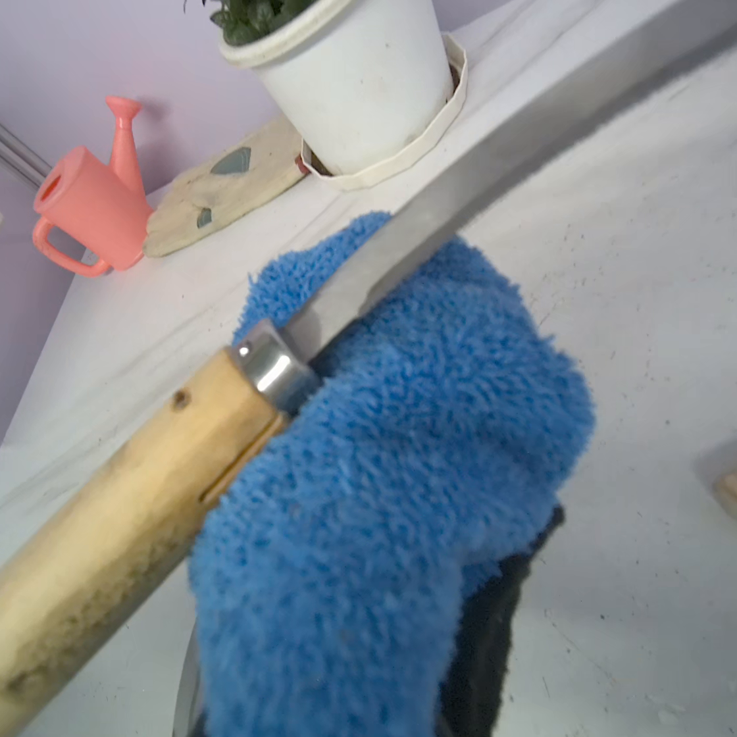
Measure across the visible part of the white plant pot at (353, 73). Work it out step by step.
Physical span ≈ 13.0 cm
Edges: (283, 111), (437, 28)
Span in the image = √((437 − 283)² + (111 − 28)²) = 175 px
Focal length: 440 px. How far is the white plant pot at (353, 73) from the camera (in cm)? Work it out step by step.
Distance from the camera = focal length × physical span / span in the image = 440 × 13.0 / 175 = 32.7 cm
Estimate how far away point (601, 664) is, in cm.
18.4
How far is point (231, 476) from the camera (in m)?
0.069
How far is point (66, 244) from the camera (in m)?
0.638
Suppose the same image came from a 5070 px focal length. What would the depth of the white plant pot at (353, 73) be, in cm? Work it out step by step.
Distance from the camera = focal length × physical span / span in the image = 5070 × 13.0 / 175 = 376.6 cm
